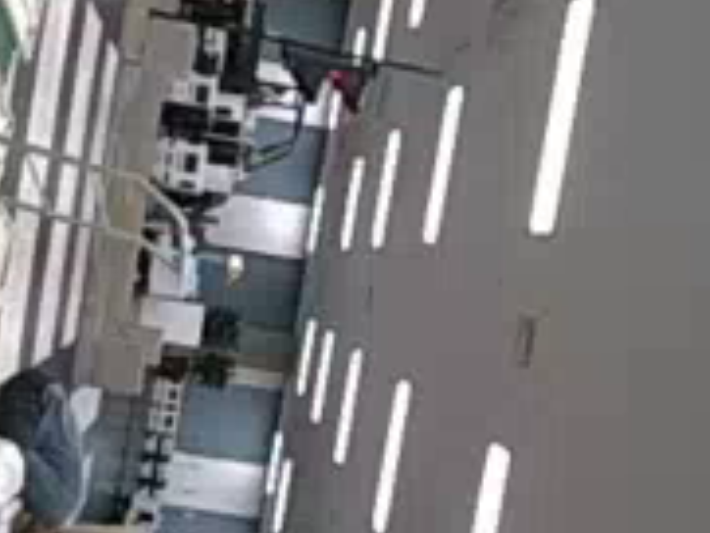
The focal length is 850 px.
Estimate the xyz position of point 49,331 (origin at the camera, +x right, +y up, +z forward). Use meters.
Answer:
(-2.040, -0.431, 5.472)

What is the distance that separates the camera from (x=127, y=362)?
7045 mm

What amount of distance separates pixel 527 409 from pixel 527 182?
4.661 ft

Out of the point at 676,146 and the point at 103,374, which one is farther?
the point at 103,374

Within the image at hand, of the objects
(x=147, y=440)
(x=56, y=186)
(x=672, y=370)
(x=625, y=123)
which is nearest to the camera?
(x=672, y=370)

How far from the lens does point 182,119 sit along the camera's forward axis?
30.017 ft

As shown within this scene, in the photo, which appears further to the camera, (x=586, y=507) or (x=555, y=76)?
(x=555, y=76)

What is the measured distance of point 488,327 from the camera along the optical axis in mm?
5313

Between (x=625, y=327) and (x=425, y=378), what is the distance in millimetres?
3002

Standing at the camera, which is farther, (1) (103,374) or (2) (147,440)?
(2) (147,440)

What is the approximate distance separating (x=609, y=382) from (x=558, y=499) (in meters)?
0.625

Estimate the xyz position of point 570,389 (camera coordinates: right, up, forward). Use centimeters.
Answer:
(97.3, -57.2, 398.9)

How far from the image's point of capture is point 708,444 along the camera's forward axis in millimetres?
2892

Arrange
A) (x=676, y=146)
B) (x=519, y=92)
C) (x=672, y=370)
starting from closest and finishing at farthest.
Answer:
(x=672, y=370) < (x=676, y=146) < (x=519, y=92)

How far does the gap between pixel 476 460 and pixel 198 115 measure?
5.587m

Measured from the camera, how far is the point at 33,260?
4776 millimetres

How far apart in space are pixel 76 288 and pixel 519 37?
3611 millimetres

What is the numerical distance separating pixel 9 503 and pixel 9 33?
61.97 inches

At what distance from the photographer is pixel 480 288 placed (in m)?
5.638

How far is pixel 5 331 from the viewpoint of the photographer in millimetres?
4299

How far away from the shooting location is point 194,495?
10243 mm

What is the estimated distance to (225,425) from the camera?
10450mm

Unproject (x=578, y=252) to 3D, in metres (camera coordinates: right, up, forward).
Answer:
(1.059, 0.059, 4.241)
